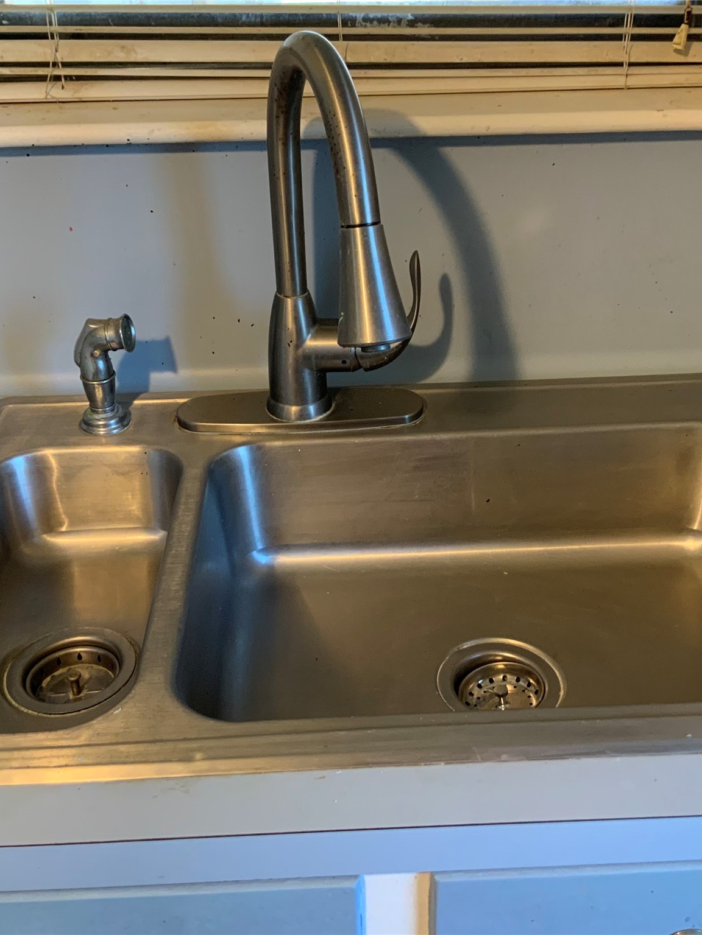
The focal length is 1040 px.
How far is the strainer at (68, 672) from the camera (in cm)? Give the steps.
Edge pixels: (1, 691), (137, 654)
Physical size ≈ 12.4 cm
Size in the image = √((137 − 1)² + (691 − 654)²) = 141 px
Distance from the camera = focal length × physical size ÷ size in the image = 1040 × 12.4 ÷ 141 = 91.5 cm
